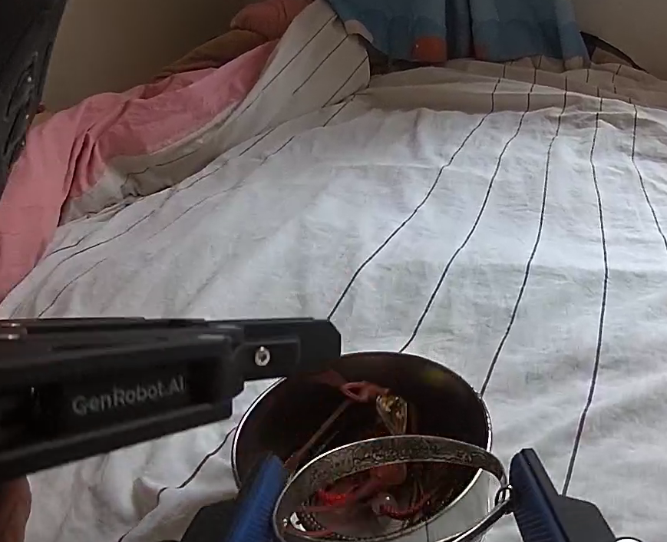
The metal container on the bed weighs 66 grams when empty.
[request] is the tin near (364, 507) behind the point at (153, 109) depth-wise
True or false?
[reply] false
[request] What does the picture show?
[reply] A gripper holds a metallic bangle over a round container of jewelry on a bed with a striped white sheet.
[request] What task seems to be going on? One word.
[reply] Sorting
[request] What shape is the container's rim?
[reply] The container's rim is round.
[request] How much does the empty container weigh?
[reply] The empty container weighs 66 grams.
